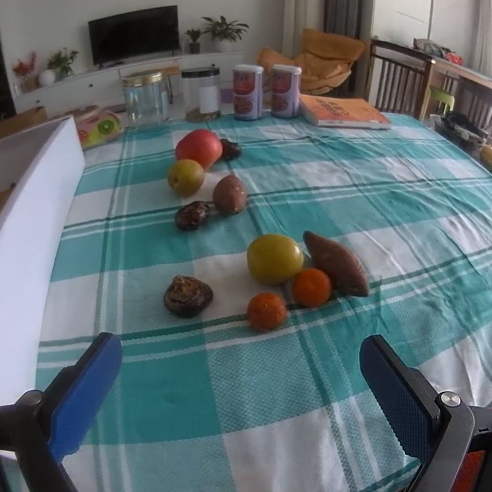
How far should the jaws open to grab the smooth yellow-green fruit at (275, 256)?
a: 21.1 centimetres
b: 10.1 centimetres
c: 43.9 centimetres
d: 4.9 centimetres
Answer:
d: 4.9 centimetres
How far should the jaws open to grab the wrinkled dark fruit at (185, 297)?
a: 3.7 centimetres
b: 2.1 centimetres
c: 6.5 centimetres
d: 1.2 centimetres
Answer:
a: 3.7 centimetres
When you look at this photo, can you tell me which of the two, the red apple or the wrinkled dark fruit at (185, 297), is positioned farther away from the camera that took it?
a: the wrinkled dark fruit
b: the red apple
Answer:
b: the red apple
